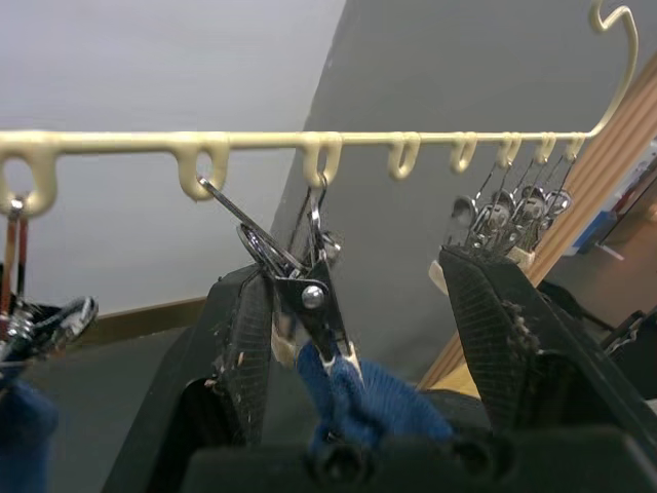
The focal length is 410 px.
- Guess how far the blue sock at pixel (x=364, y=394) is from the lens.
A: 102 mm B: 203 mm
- A
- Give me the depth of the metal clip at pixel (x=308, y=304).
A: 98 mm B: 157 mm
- A
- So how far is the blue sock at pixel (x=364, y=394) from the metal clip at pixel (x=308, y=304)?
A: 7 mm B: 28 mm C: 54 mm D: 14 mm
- B
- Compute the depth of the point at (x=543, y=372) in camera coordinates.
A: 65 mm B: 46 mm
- A
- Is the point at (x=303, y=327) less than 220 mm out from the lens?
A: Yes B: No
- A
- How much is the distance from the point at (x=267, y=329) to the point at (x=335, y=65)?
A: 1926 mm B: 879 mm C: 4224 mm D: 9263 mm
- B
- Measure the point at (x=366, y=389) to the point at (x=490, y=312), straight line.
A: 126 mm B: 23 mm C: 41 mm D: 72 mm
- C
